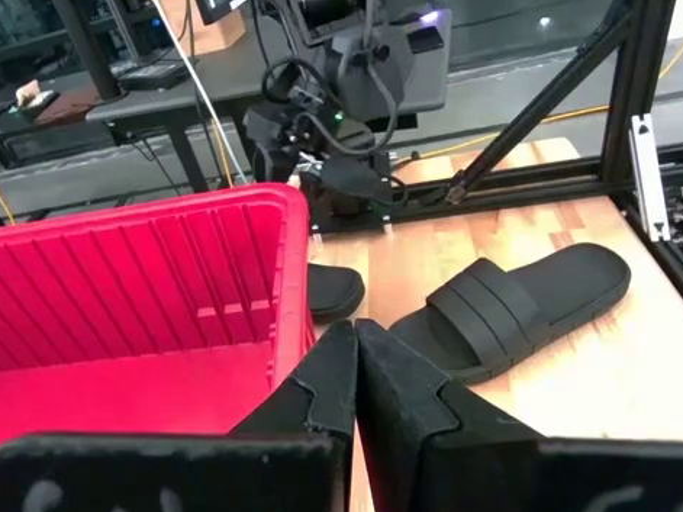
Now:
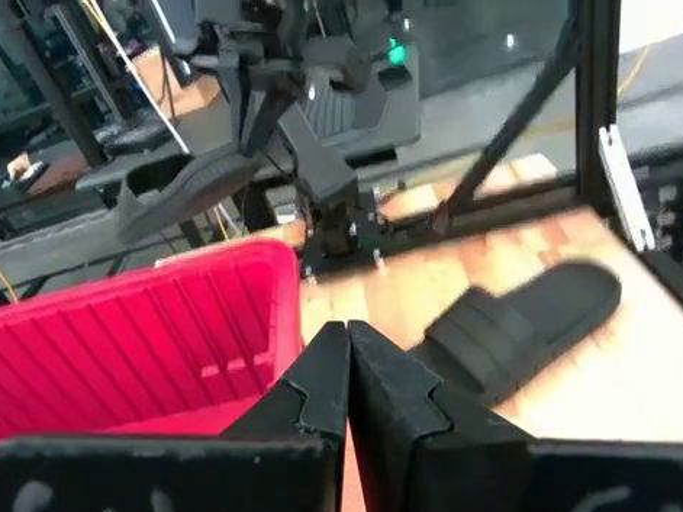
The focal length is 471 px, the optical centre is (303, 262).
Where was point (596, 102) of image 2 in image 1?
[635, 86]
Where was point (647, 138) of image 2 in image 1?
[673, 135]
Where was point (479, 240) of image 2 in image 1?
[491, 215]
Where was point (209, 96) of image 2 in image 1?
[232, 37]
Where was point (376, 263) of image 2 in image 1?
[384, 228]
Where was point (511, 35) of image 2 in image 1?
[546, 16]
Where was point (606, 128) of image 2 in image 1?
[640, 116]
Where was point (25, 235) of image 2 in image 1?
[29, 166]
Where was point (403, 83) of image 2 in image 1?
[433, 48]
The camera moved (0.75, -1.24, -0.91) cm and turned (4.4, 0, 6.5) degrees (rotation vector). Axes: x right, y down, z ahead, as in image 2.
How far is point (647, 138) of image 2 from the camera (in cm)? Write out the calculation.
Same point in image 1: (673, 135)
Lens distortion: small
Corrected for the turn = (673, 135) rotated by (-4.4, 0, -6.5) degrees = (651, 133)
Shift in y = 133 − 138 = -5 px, too small to triangulate
Depth by eye ≈ 203.5 cm
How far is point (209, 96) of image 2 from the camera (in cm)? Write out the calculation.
Same point in image 1: (232, 37)
Lens distortion: small
Corrected for the turn = (232, 37) rotated by (-4.4, 0, -6.5) degrees = (212, 89)
Shift in y = 89 − 96 = -7 px, too small to triangulate
Depth by eye ≈ 134.1 cm
